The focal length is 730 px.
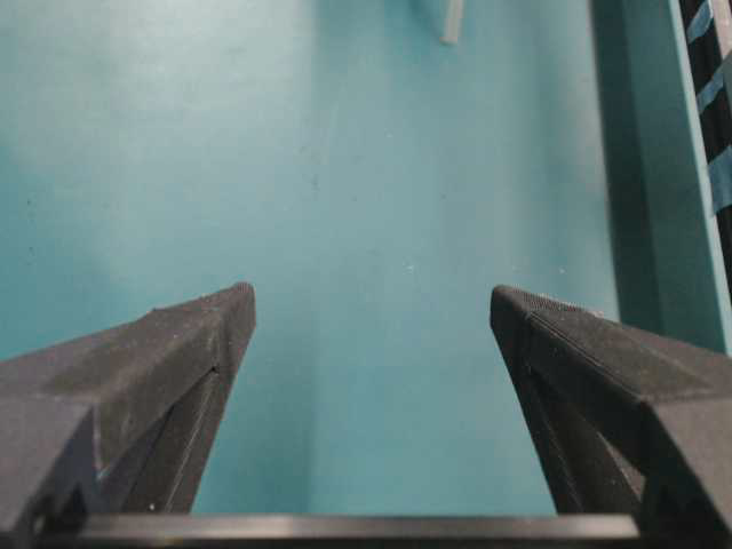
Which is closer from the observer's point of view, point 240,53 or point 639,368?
point 639,368

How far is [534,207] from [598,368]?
5.88 inches

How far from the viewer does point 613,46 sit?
276 mm

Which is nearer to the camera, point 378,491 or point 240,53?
point 378,491

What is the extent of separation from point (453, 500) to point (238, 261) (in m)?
0.099

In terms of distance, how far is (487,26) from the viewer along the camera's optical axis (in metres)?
0.279

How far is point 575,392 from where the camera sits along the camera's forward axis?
0.371ft

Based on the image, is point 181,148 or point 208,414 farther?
point 181,148

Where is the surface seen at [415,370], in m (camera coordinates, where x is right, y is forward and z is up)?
(0.019, 0.223, -0.031)

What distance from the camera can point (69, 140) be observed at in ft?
0.833

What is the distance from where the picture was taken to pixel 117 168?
0.250 meters

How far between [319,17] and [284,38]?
0.055ft

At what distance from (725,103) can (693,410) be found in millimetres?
170

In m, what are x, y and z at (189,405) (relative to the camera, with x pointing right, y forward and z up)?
(-0.031, 0.136, -0.025)

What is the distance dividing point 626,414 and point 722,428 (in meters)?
0.011

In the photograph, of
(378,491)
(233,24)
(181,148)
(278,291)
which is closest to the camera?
(378,491)

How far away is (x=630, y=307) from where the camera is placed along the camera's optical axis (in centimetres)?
23.3

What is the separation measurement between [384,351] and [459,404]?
0.090 feet

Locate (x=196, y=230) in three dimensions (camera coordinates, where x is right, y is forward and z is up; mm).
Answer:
(-52, 241, 13)

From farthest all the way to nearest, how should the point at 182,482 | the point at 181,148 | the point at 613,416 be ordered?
the point at 181,148
the point at 182,482
the point at 613,416

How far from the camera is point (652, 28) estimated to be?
0.920 feet

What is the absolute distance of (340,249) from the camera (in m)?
0.239

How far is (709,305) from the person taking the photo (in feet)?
0.766
